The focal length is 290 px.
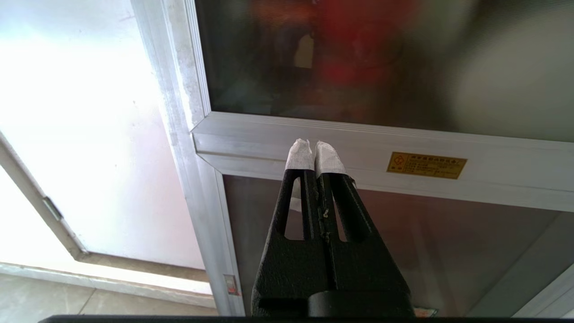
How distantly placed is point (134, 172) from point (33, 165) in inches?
12.64

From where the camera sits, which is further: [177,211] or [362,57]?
[177,211]

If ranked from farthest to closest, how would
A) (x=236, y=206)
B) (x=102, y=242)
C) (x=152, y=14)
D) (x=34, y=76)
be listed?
(x=102, y=242) > (x=34, y=76) > (x=236, y=206) > (x=152, y=14)

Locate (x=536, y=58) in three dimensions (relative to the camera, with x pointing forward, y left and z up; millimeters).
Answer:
(273, -238, 100)

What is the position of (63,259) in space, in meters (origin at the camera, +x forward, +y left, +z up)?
(1.081, 0.843, -0.361)

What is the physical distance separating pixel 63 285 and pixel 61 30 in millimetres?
1088

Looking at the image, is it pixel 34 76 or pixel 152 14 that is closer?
pixel 152 14

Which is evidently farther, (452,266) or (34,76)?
(34,76)

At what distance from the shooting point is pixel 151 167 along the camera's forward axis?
2.457ft

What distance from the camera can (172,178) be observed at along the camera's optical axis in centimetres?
76.3

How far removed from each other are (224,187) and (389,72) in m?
0.274

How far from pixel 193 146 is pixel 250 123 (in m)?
0.093

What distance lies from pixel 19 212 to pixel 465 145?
122.7 centimetres

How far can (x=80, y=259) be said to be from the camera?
107.6 cm

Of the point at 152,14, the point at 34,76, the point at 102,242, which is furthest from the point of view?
the point at 102,242

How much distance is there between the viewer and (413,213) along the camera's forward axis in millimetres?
400

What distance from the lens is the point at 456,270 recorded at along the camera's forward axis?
0.461 meters

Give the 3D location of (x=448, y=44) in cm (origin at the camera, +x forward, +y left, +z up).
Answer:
(28.0, -15.8, 11.6)

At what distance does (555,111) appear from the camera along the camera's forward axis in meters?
0.298

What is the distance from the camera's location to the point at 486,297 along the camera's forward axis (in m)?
0.493

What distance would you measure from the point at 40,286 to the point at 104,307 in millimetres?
303

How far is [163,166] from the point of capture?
73.8 cm

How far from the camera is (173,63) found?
319mm
